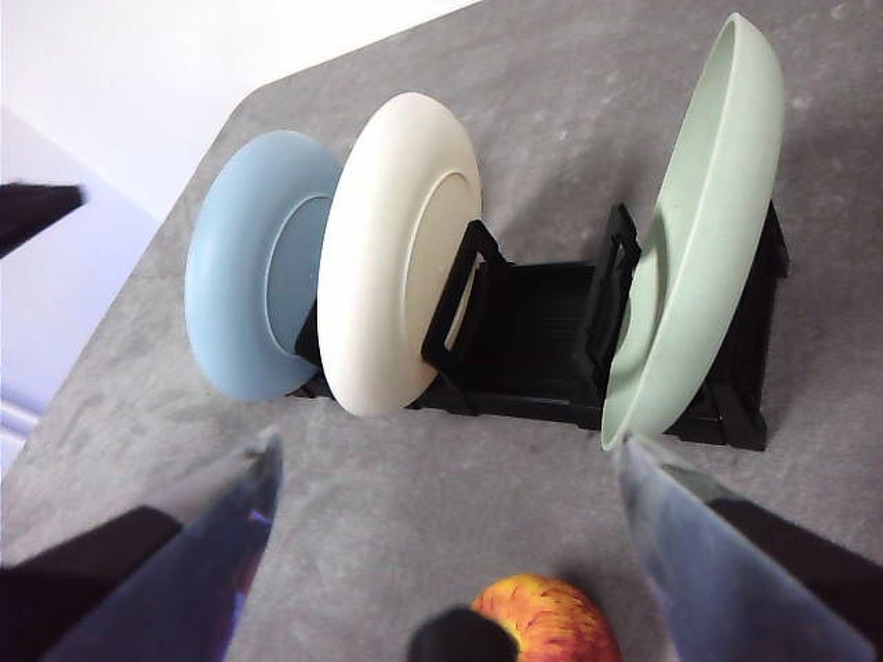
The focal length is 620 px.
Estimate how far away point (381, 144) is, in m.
0.306
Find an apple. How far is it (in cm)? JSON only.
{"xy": [553, 624], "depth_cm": 26.6}
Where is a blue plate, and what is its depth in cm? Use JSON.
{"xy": [255, 244], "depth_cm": 39.0}
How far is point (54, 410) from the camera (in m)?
0.795
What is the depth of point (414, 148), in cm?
32.2
